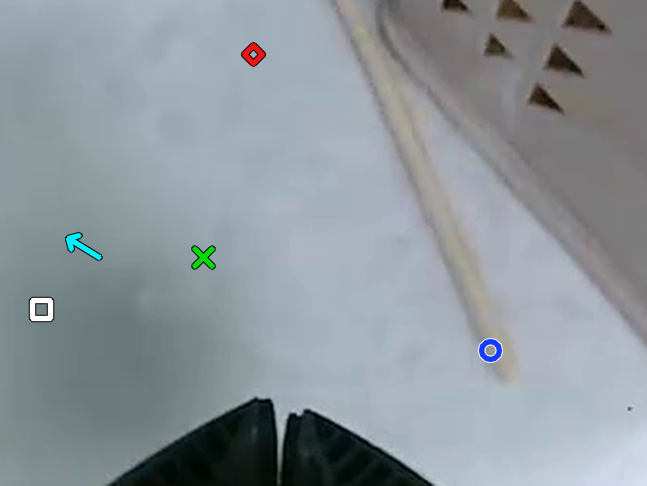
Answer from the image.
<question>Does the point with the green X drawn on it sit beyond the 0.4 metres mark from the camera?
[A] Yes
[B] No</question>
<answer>[B]</answer>
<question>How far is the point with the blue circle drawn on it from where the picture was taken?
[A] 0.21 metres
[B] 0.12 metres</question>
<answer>[A]</answer>
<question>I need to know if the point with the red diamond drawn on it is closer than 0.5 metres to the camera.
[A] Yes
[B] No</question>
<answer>[A]</answer>
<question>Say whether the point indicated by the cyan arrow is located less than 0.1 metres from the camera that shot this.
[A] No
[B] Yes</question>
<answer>[A]</answer>
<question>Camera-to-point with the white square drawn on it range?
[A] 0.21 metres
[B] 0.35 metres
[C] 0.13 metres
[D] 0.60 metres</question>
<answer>[A]</answer>
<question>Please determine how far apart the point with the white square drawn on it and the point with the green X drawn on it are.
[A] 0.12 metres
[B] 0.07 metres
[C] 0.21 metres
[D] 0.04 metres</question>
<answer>[D]</answer>
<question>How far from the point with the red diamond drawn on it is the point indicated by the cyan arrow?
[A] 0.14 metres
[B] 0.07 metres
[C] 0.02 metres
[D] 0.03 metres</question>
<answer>[B]</answer>
